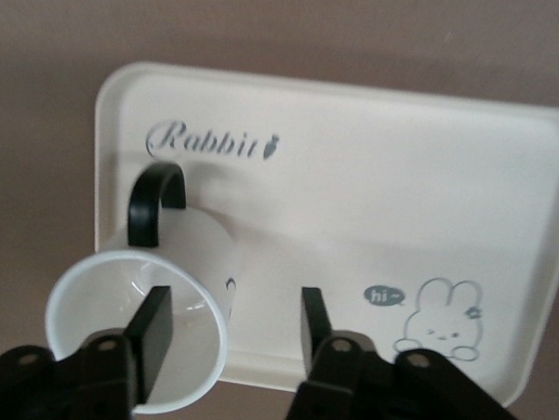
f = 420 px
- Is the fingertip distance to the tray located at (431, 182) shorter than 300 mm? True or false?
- True.
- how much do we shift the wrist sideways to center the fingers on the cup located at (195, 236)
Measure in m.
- Left: 0.028 m.
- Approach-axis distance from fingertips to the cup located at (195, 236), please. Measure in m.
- 0.083 m.
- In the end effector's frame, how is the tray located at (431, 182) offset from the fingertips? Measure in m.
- Right: 0.120 m, then up: 0.042 m, then forward: 0.108 m.
